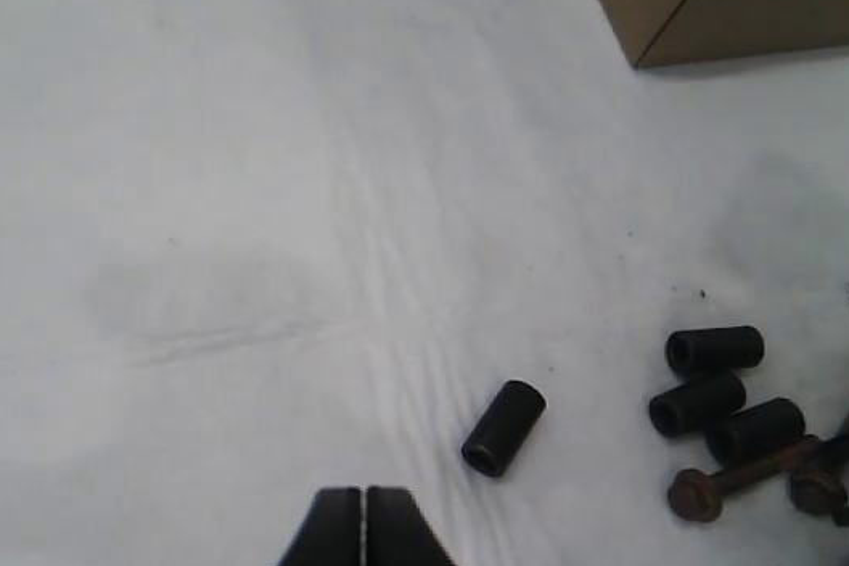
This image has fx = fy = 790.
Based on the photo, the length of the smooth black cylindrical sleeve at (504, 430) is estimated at 0.04 m.
